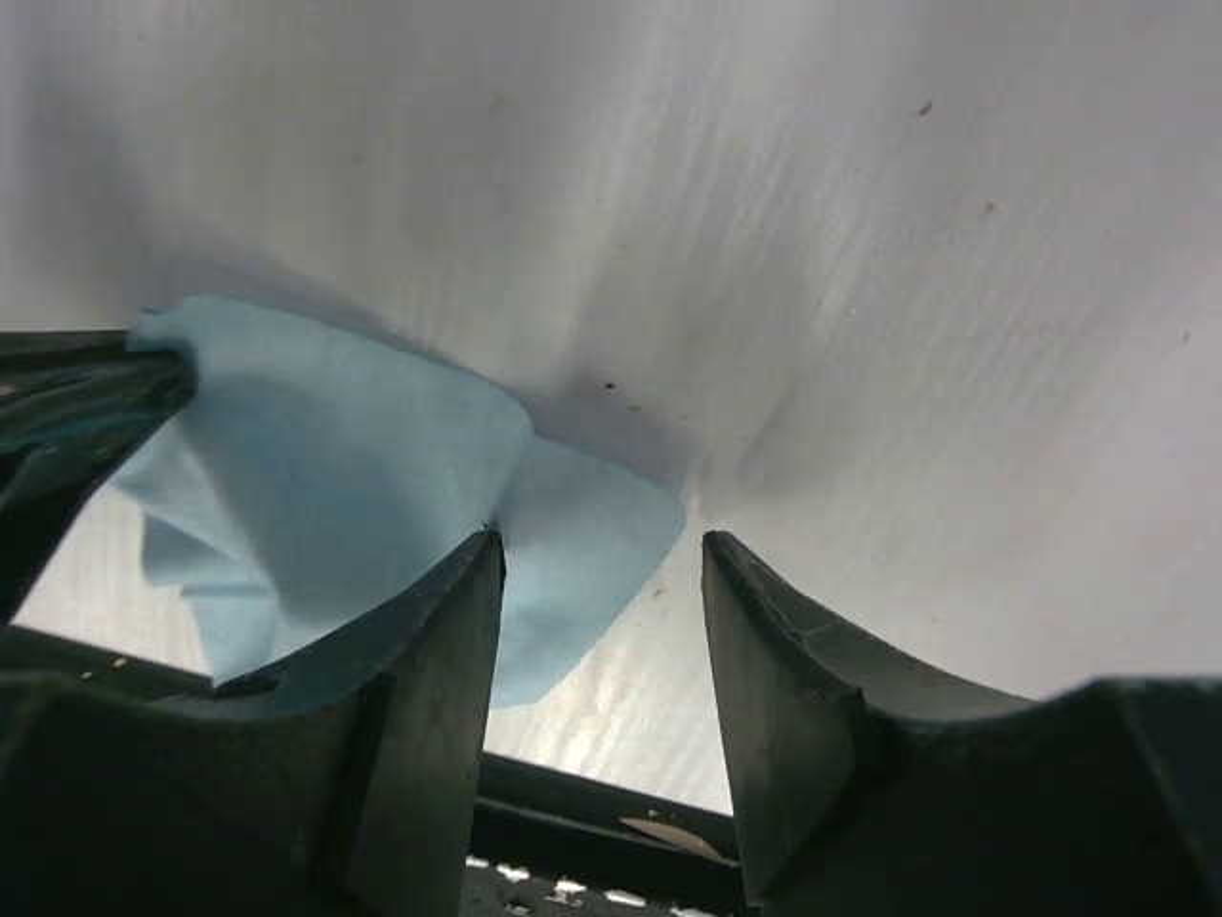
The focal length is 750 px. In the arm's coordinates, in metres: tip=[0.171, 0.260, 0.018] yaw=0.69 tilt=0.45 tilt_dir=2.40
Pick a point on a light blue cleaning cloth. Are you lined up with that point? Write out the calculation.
Light blue cleaning cloth: at (333, 459)
Spot straight below the gripper: (605, 519)
Offset right in the picture ~ -0.058 m
Offset up in the picture ~ 0.012 m
Picture right, in the arm's axes = (cos(yaw), sin(yaw)) = (cos(0.69), sin(0.69)) = (0.771, 0.637)
Picture up, in the arm's axes = (-sin(yaw), cos(yaw)) = (-0.637, 0.771)
Move = offset right * picture right + offset up * picture up = -0.058 * (0.771, 0.637) + 0.012 * (-0.637, 0.771) = (-0.052, -0.028) m
New position = tip + move = (0.171, 0.260) + (-0.052, -0.028) = (0.119, 0.232) m
Length of the move = sqrt((-0.052)**2 + (-0.028)**2) = 0.059 m
Lined up (within 0.02 m)? 0.059 >= 0.02, so no
